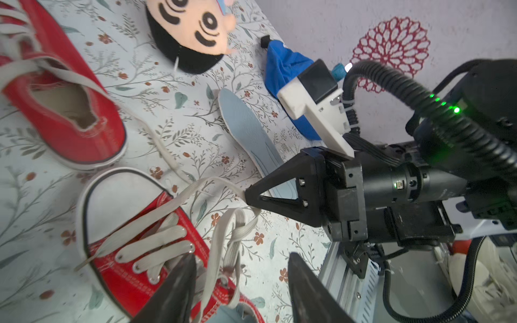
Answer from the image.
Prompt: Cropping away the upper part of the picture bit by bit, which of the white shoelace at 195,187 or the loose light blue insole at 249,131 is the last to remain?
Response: The white shoelace

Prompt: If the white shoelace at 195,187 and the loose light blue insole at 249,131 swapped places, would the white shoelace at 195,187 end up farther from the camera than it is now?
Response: Yes

